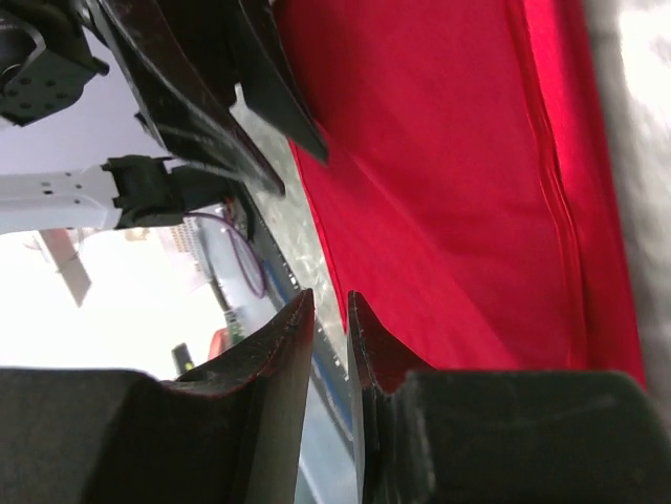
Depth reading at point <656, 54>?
10.1 cm

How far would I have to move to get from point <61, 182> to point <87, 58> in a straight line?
22.1 cm

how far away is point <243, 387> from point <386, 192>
17.5 cm

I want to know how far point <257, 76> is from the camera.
23.4 cm

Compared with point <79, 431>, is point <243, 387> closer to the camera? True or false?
false

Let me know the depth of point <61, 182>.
44.1 cm

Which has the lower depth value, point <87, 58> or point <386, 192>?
point <386, 192>

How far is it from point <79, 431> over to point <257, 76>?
23.4 cm

